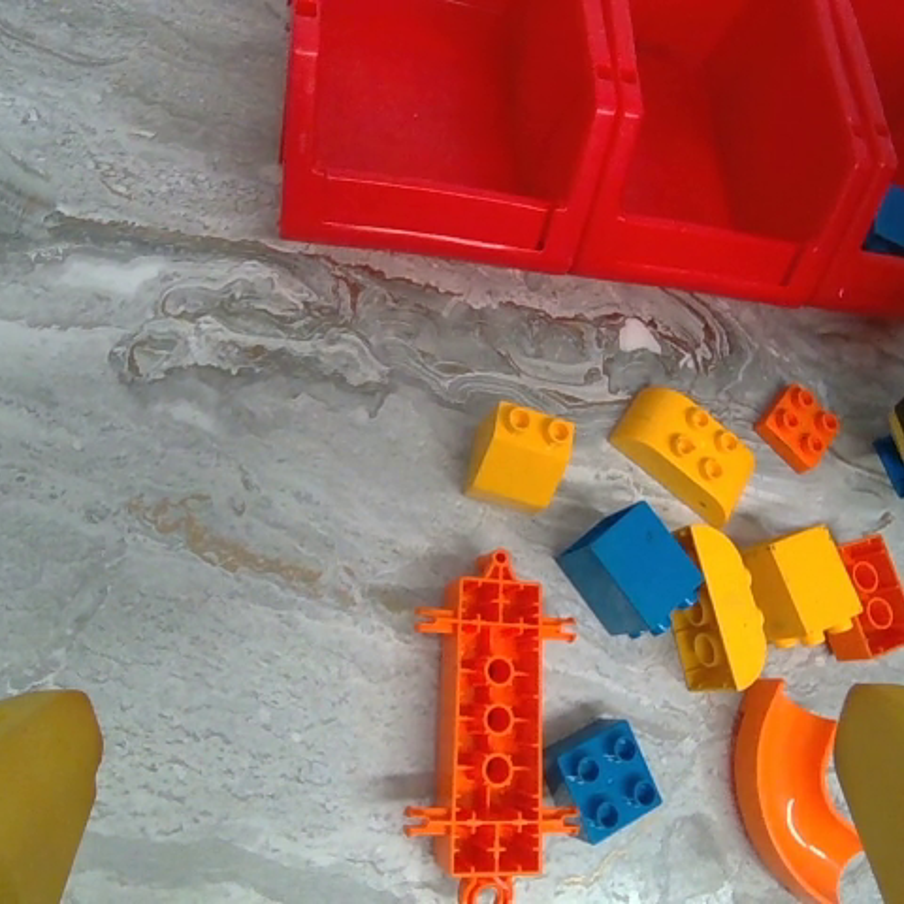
Q1. If this image were mirrored top-to-bottom, would the small blue brick at (597, 773) then be to the left or right of the orange brick at (797, 428)?
A. left
B. right
A1. A.

Q2. If you crop this photo from the bottom edge upward, is the orange brick at (797, 428) the last of the two to be cut away, compared with the blue cube at (899, 230)?
A. yes
B. no
A2. B.

Q3. Which way should the small blue brick at (597, 773) slide to reach the nearer side edge of the photo, right or left?
A. right
B. left
A3. A.

Q4. Would tapping the blue cube at (899, 230) from the right move it closer to the middle of the image?
A. yes
B. no
A4. A.

